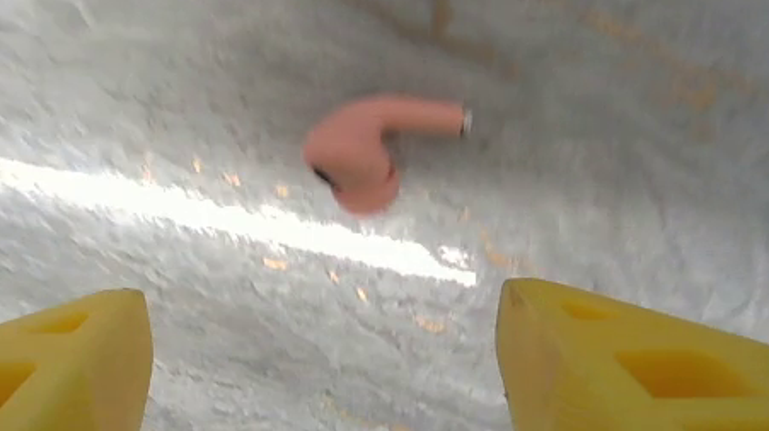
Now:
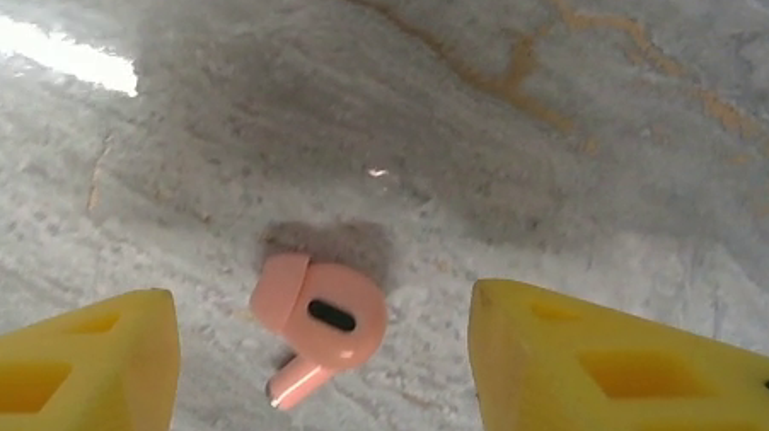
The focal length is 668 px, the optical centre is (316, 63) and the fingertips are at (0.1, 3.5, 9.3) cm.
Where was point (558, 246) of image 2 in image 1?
[509, 162]
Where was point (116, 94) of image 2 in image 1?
[156, 89]
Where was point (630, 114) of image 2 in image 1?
[534, 40]
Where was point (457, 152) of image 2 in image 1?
[410, 93]
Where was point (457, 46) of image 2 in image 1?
[392, 9]
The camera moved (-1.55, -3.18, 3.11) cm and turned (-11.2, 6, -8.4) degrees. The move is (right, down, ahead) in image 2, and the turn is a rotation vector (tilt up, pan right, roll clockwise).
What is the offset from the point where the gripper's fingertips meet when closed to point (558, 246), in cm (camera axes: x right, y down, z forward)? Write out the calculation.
Match in image 1: (509, 162)
Lens distortion: small
Without the rotation = (509, 162) rotated by (11.2, -6, 8.4) degrees = (427, 51)
Disparity in y = 51 − 246 = -195 px
Pixels from centre = 51 − 63 = -12 px
Depth = (focal length × move down − pixels from centre × move ahead) / disparity = (668 × (-3.18) − (-12) × 3.11) / (-195) = (-2124.24 − (-37.32)) / (-195) = -2086.92 / (-195) = 10.7 cm
Right of the camera = (x − centre x) × depth / focal length = (558 − 316) × 10.7 / 668 = 3.9 cm
Down from the camera = (y − centre y) × depth / focal length = (246 − 63) × 10.7 / 668 = 2.9 cm
From the fingertips = (right, down, depth) − fingertips = (3.9, 2.9, 10.7) − (0.1, 3.5, 9.3) = (3.8, -0.6, 1.4) cm
Between the fingers? maybe
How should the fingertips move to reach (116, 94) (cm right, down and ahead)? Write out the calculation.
Match in image 1: (156, 89)
Lens distortion: small
Without the rotation = (156, 89) rotated by (11.2, -6, 8.4) degrees = (84, -74)
Disparity in y = -74 − 94 = -168 px
Pixels from centre = -74 − 63 = -137 px
Depth = (focal length × move down − pixels from centre × move ahead) / disparity = (668 × (-3.18) − (-137) × 3.11) / (-168) = (-2124.24 − (-426.07)) / (-168) = -1698.17 / (-168) = 10.1 cm
Right of the camera = (x − centre x) × depth / focal length = (116 − 316) × 10.1 / 668 = -3.0 cm
Down from the camera = (y − centre y) × depth / focal length = (94 − 63) × 10.1 / 668 = 0.5 cm
From the fingertips = (right, down, depth) − fingertips = (-3.0, 0.5, 10.1) − (0.1, 3.5, 9.3) = (-3.1, -3.0, 0.8) cm
Between the fingers? no
